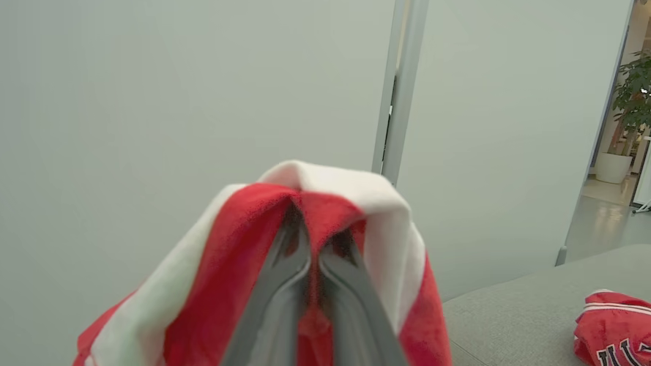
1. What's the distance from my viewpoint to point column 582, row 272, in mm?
812 mm
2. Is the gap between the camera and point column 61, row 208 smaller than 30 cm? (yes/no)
No
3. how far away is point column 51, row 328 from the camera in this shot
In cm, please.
53.2 cm
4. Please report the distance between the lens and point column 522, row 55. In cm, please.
98.4 cm
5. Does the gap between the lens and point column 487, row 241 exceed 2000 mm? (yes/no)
No
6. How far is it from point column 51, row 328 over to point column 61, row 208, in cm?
20.9 cm
